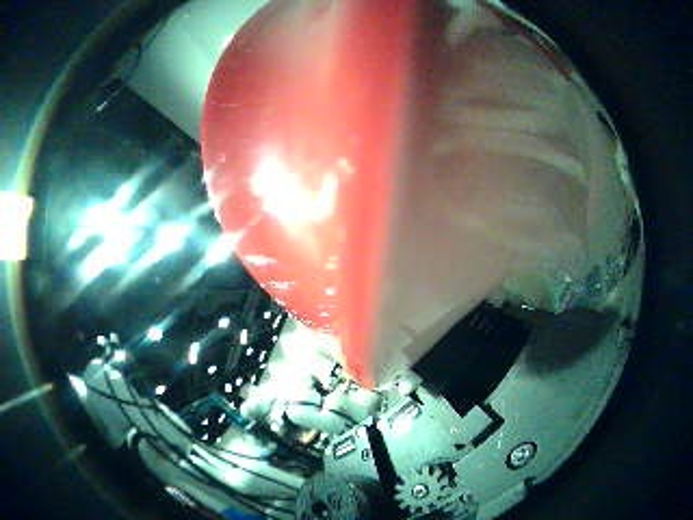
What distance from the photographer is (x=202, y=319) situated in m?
2.774

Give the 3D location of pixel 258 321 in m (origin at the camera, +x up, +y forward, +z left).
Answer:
(-2.001, 4.508, 2.652)

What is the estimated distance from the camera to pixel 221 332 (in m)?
3.369

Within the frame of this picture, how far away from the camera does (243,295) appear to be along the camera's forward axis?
375.4 centimetres

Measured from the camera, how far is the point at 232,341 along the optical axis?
3760mm

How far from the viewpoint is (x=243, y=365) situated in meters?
4.380

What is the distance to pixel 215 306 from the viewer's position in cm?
305.2

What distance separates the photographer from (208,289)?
2.816 meters

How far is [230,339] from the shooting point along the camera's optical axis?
3673 mm

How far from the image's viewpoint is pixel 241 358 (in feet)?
13.849
